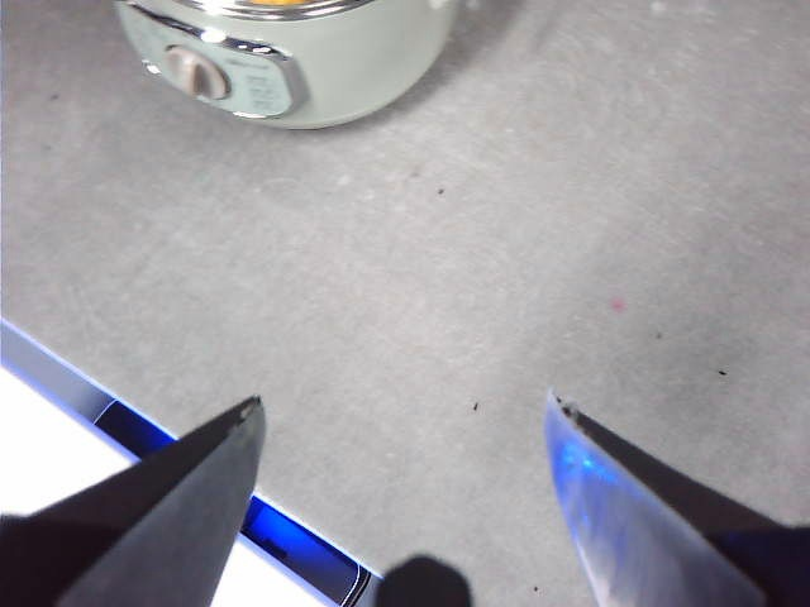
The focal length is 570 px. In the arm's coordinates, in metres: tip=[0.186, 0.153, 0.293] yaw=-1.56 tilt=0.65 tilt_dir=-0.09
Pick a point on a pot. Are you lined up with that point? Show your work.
Pot: pixel (284, 63)
Going straight down, the gripper lands at: (380, 452)
Gap right in the picture ≈ -0.067 m
Gap up in the picture ≈ 0.221 m
Picture right, in the arm's axes = (cos(yaw), sin(yaw)) = (cos(-1.56), sin(-1.56)) = (0.011, -1.000)
Picture up, in the arm's axes = (-sin(yaw), cos(yaw)) = (1.000, 0.011)
Move = gap right × picture right + gap up × picture up = -0.067 × (0.011, -1.000) + 0.221 × (1.000, 0.011) = (0.220, 0.069) m
Goal = tip + move = (0.186, 0.153) + (0.220, 0.069) = (0.406, 0.222) m
Length of the move = √(0.220² + 0.069²) = 0.231 m
Lined up (within 0.02 m)? 0.231 ≥ 0.02, so no
